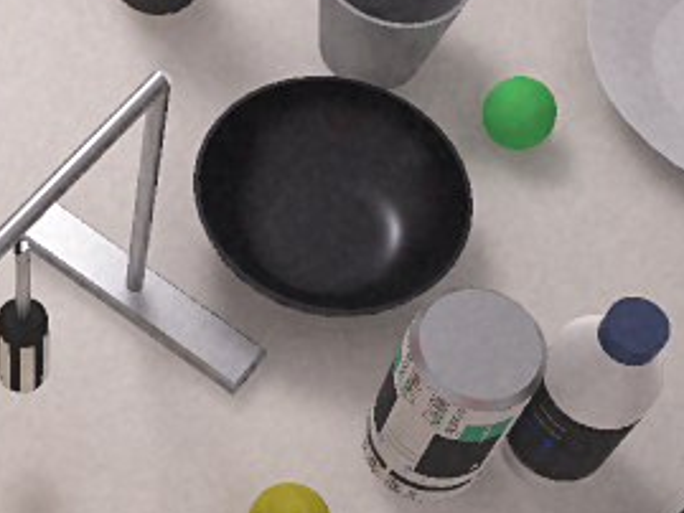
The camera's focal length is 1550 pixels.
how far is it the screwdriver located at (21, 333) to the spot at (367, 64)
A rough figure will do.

The distance from the screwdriver located at (21, 333) to the spot at (367, 64) is 31 cm.

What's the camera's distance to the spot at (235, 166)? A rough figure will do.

The spot at (235, 166) appears at a camera distance of 88 cm.

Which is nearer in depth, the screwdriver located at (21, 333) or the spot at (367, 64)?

Comparing how far the screwdriver located at (21, 333) and the spot at (367, 64) are from the camera, the nearer is the screwdriver located at (21, 333).

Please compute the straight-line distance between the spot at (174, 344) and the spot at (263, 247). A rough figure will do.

The 3D distance between the spot at (174, 344) and the spot at (263, 247) comes to 8 cm.

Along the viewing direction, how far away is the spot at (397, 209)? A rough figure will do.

The spot at (397, 209) sits 90 cm from the camera.

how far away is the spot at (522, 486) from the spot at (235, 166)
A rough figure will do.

Measured in 3D, the distance from the spot at (235, 166) to the spot at (522, 486) is 24 cm.

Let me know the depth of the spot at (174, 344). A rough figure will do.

The range from the camera to the spot at (174, 344) is 83 cm.

